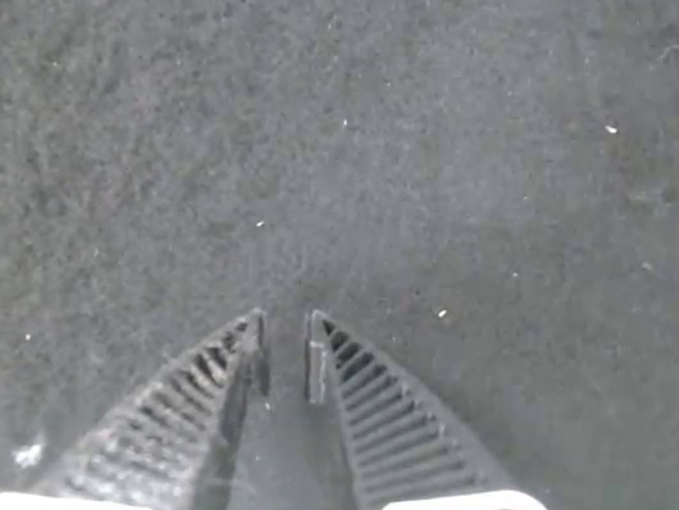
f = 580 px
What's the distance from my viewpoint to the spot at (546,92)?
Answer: 15.0 centimeters
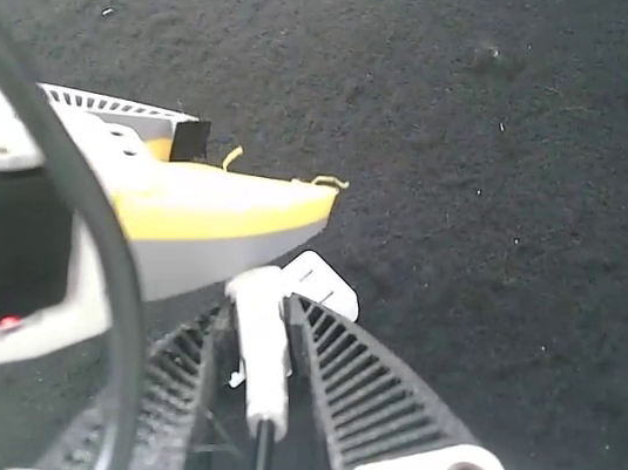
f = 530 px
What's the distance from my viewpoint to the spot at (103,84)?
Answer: 29.3 centimeters
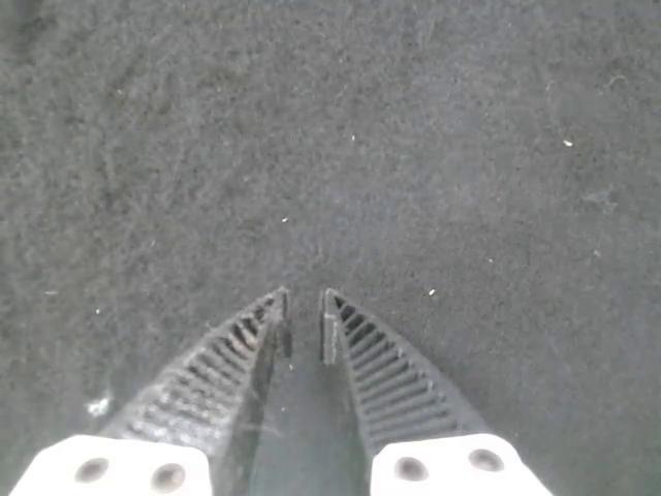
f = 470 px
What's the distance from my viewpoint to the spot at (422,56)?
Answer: 15.0 centimeters
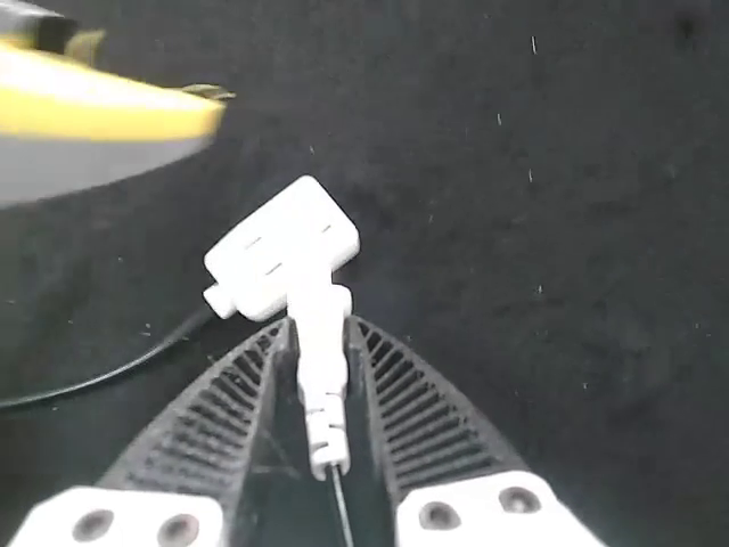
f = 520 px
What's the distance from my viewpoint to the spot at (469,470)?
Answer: 8.3 centimeters
